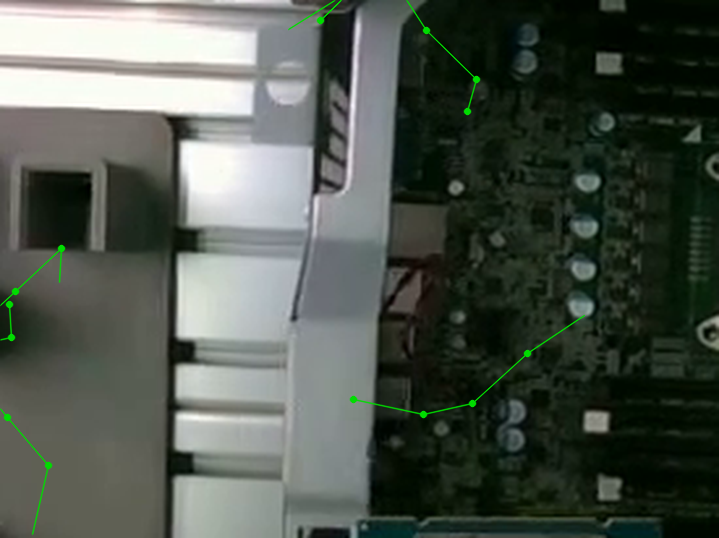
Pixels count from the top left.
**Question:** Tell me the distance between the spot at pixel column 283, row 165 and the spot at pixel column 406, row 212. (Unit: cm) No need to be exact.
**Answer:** 7 cm or so.

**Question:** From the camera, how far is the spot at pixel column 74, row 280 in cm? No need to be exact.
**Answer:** Estimated at 37 cm.

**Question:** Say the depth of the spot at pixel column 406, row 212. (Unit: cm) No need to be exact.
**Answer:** About 32 cm.

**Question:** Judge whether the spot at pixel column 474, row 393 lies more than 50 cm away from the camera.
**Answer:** Nope

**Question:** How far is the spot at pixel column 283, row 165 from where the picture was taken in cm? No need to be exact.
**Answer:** Roughly 37 cm from the viewpoint.

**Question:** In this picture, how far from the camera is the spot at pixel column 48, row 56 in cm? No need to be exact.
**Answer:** Approximately 37 cm.

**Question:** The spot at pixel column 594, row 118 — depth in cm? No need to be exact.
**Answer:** Around 34 cm.

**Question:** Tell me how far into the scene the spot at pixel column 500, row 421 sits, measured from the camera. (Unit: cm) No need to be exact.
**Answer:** Roughly 34 cm.

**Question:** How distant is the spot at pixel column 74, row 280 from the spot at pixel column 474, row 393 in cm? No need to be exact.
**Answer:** Around 14 cm.

